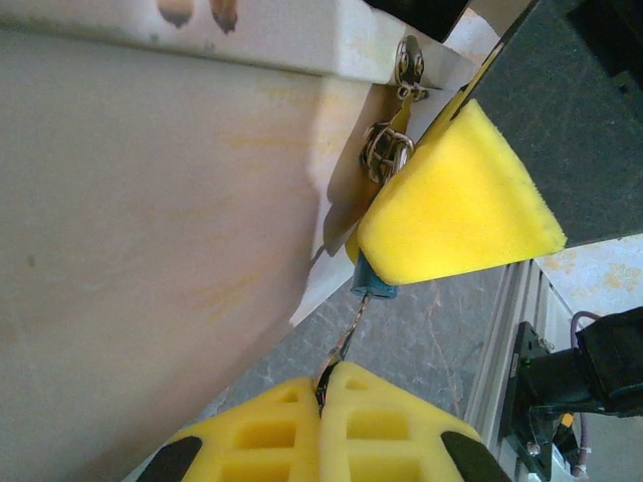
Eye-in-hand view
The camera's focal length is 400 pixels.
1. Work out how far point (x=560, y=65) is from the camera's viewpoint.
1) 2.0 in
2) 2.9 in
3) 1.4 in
2)
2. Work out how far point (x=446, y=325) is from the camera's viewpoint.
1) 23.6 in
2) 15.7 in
2)
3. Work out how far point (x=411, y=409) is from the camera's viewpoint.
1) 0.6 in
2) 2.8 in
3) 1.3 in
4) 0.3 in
2)
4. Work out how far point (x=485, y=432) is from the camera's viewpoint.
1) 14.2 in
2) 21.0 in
1)
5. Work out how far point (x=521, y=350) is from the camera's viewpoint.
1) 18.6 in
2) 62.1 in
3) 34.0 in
1)
